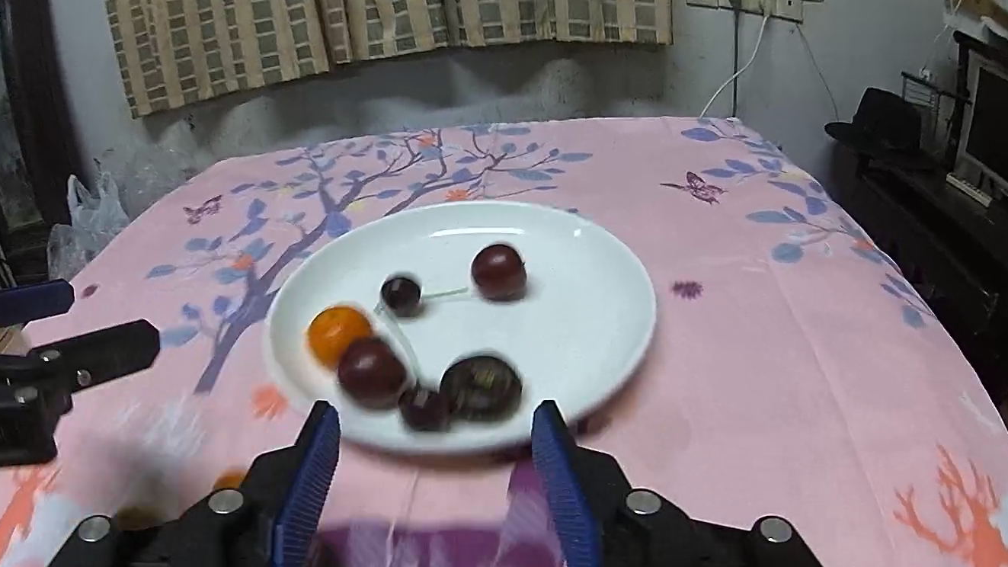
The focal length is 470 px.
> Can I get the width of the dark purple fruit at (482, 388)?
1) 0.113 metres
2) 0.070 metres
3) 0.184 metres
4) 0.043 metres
4)
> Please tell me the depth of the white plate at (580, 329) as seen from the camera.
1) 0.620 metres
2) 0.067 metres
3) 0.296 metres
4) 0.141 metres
3)
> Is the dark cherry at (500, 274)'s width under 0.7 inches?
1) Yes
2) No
2)
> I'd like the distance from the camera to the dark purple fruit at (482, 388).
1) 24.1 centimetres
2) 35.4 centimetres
1)
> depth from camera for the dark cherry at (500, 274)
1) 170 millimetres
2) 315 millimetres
2)
